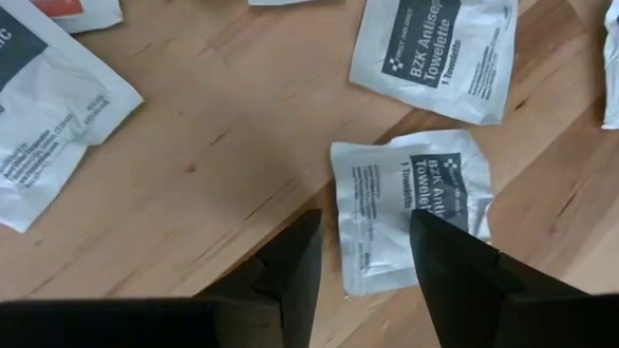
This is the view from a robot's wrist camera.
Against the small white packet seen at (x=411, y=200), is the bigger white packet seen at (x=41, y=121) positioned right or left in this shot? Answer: left
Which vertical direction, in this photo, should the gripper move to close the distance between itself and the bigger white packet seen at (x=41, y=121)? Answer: up
